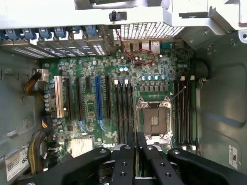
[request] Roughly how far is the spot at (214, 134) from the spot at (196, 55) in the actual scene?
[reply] ~16.2 centimeters
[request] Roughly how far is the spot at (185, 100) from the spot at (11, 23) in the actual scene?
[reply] ~31.9 centimeters
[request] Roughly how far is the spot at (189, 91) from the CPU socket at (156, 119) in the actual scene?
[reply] ~9.3 centimeters
